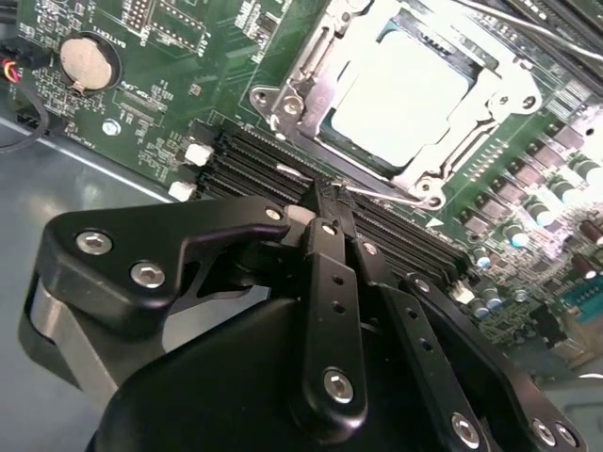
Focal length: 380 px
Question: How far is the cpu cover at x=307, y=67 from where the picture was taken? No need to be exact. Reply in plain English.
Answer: The camera sees the cpu cover at x=307, y=67 at a depth of 0.14 m.

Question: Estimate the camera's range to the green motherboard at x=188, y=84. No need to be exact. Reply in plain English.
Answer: The camera depth at the green motherboard at x=188, y=84 is 0.15 m.

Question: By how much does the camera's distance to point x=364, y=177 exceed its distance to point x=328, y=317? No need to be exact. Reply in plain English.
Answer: Relative to point x=328, y=317, point x=364, y=177 is further back by 0.10 m.

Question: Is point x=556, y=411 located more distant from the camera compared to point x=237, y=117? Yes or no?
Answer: No

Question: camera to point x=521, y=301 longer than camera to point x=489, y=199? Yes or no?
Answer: Yes

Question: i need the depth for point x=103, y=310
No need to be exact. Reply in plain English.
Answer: From the viewpoint of this photo, point x=103, y=310 is 0.07 m away.

